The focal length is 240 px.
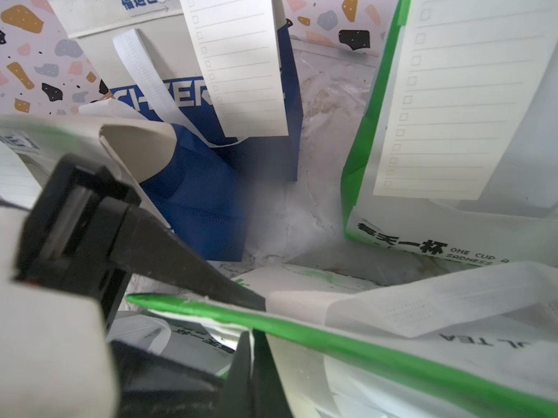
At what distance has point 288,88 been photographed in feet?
0.78

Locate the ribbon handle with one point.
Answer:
(436, 301)

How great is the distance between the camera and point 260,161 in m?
0.31

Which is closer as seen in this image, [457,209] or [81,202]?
[81,202]

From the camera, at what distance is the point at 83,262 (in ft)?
0.25

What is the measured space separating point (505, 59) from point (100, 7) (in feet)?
0.94

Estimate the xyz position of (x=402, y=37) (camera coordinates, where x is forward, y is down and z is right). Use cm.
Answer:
(13.9, -8.7, 6.6)

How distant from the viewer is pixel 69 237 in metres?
0.08

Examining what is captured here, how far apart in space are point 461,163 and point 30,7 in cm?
73.9

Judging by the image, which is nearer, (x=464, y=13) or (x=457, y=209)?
(x=464, y=13)

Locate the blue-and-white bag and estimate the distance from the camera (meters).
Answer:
(211,201), 0.257 meters

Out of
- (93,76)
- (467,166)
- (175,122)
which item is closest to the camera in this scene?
(467,166)

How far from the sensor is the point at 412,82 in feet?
0.49

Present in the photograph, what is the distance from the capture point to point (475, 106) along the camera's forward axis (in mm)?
153

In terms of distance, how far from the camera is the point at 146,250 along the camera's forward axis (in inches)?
3.32

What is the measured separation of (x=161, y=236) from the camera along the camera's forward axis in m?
0.09

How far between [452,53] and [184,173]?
0.672 ft

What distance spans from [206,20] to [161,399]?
8.69 inches

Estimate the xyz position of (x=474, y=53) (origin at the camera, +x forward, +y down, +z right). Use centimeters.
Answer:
(13.8, -7.7, 10.1)
